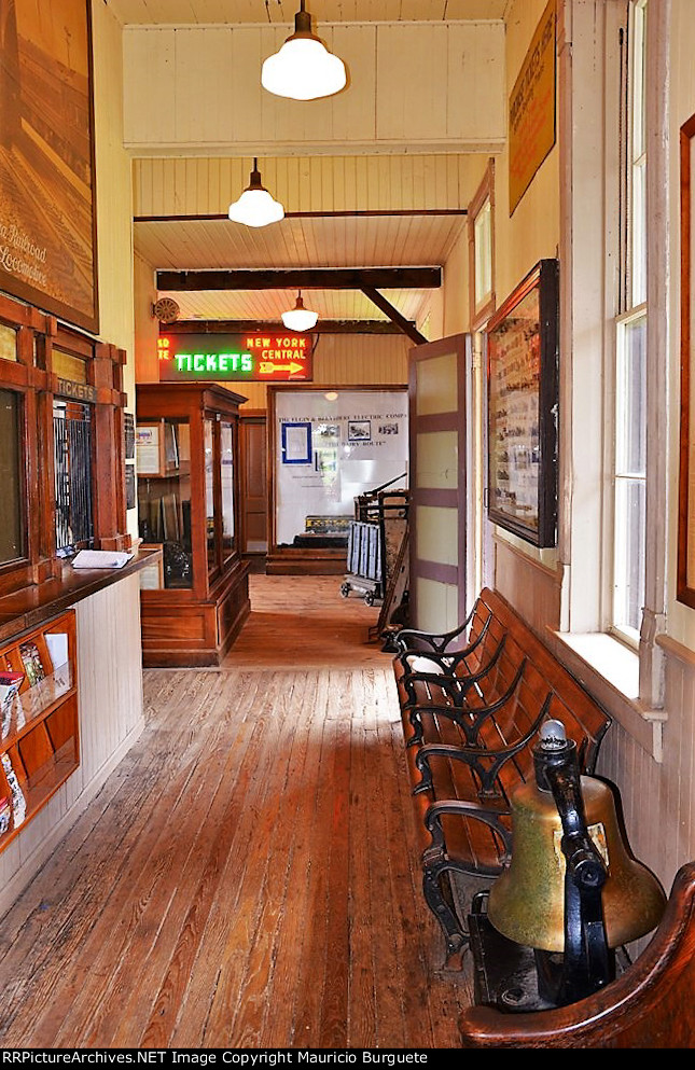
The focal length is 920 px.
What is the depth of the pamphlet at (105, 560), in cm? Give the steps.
Endpoints: (73, 559), (131, 559)
Actual size ≈ 27.7 cm
Apparent size = 131 − 73 = 58 px
Depth = focal length × actual size ÷ apparent size = 920 × 27.7 ÷ 58 = 439.4 cm
